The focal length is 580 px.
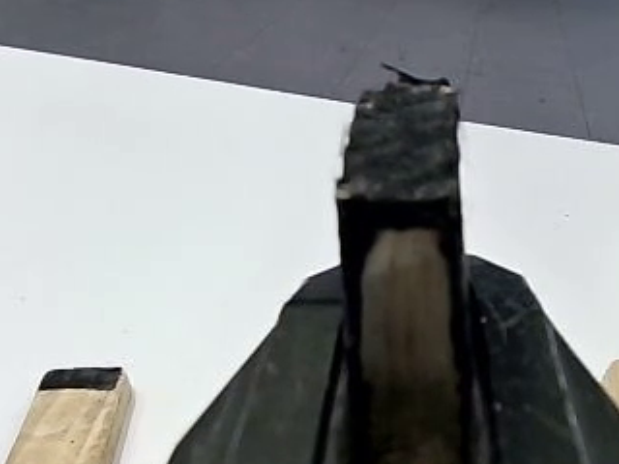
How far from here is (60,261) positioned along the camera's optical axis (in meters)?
0.27

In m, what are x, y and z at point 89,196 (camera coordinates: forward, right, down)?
(0.311, -0.102, -0.017)

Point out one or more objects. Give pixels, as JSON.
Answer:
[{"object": "black-tipped crossbar", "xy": [397, 178]}]

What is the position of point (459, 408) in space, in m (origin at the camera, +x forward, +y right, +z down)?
(0.064, 0.017, 0.020)

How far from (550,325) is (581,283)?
0.660 feet

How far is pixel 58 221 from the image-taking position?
294mm

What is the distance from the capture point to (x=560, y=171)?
0.33 m

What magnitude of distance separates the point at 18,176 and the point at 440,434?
1.009 ft

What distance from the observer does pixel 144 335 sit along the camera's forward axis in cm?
23.3

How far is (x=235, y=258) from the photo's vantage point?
26.9 cm

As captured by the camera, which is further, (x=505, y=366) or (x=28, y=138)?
(x=28, y=138)

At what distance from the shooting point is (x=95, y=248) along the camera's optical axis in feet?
0.91

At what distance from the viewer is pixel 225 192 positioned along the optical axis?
1.026ft

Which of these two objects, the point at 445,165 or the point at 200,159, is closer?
the point at 445,165

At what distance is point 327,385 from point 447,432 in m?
0.01

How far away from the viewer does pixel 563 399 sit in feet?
0.19

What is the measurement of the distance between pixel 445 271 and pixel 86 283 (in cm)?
22.5

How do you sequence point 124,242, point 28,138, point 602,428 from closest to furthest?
point 602,428
point 124,242
point 28,138
